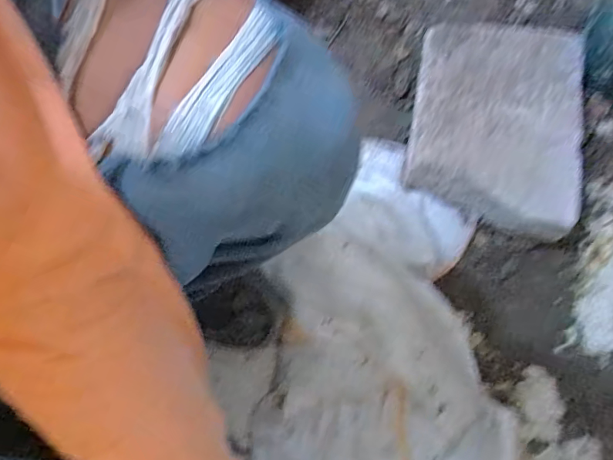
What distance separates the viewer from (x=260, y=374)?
57.5 cm

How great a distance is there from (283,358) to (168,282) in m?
0.372

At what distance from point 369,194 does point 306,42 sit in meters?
0.412

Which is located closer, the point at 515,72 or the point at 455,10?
the point at 515,72

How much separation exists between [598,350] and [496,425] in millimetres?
195

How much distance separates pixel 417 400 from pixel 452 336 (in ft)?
0.285

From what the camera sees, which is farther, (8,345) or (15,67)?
(8,345)

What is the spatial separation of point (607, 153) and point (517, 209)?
8.70 inches

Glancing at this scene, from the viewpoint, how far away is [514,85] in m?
0.614

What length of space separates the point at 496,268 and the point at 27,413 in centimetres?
54.8

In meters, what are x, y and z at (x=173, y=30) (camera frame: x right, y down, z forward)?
(-0.046, -0.069, 0.168)

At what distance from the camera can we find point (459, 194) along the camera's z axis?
60.3 cm

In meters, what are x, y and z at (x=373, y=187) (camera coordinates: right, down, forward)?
(0.084, -0.053, 0.611)

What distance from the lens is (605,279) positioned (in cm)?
64.0

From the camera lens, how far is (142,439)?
0.770ft

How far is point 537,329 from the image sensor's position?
612 mm

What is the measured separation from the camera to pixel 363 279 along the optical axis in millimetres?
572

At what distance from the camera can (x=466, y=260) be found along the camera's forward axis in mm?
630

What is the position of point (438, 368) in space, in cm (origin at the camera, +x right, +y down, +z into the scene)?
(15.0, 15.8, 55.2)

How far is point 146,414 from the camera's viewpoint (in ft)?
0.770

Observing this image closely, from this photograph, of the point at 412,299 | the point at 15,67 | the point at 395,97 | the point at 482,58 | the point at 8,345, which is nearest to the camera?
the point at 15,67

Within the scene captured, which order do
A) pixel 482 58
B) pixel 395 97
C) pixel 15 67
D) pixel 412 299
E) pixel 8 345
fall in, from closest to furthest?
pixel 15 67 → pixel 8 345 → pixel 412 299 → pixel 482 58 → pixel 395 97

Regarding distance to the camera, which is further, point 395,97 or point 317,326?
point 395,97
